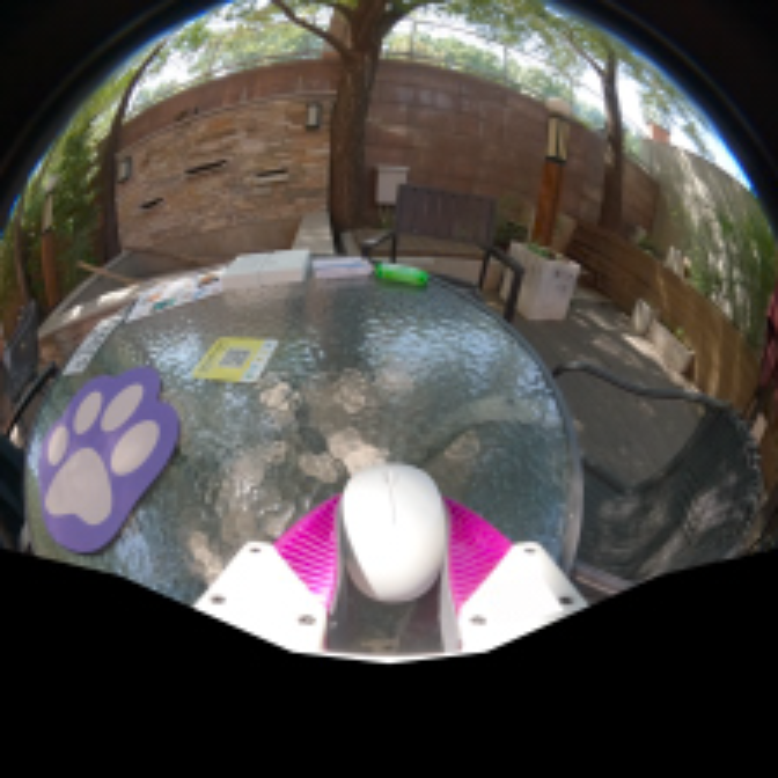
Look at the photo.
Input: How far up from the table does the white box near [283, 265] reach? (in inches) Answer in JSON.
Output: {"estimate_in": 1.1}
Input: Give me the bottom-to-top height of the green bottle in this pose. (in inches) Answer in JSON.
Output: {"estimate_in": 0.8}
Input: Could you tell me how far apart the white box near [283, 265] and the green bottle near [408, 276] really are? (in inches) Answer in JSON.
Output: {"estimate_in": 8.7}
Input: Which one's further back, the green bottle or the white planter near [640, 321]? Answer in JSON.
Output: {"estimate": "white planter"}
